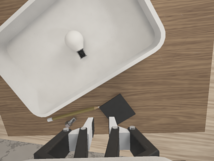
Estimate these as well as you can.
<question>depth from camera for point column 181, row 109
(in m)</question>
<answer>Estimated at 0.328 m.</answer>
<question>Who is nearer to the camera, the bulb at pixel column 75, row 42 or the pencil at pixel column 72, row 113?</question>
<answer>The bulb is the nearer one.</answer>
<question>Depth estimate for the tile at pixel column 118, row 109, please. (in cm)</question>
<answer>Approximately 34.0 cm.</answer>
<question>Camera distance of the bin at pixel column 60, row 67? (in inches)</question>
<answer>Approximately 12.9 in.</answer>
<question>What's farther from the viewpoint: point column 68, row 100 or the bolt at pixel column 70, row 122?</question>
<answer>The bolt at pixel column 70, row 122 lies farther out.</answer>
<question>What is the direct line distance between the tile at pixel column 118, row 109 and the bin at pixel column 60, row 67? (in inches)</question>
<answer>~6.4 in</answer>
